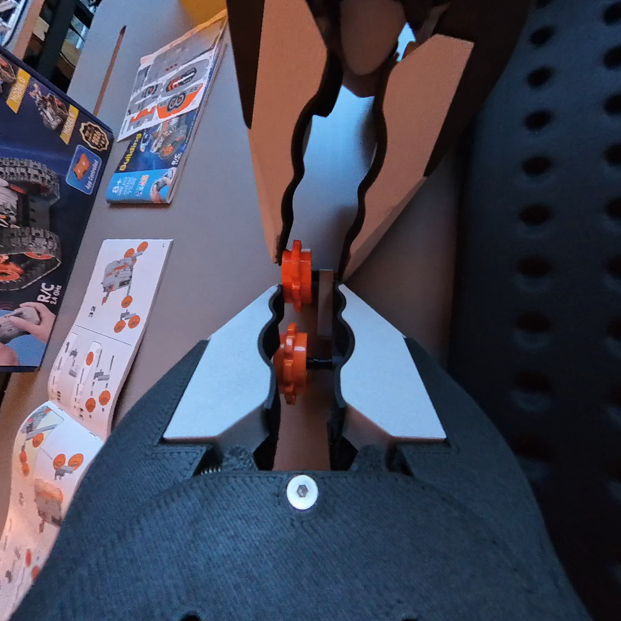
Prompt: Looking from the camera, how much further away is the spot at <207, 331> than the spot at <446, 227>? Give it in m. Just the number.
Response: 0.061

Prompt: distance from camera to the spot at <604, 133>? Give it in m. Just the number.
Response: 0.097

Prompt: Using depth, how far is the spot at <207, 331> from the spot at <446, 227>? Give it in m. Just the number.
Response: 0.171

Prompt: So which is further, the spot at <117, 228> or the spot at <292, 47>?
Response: spot at <117, 228>

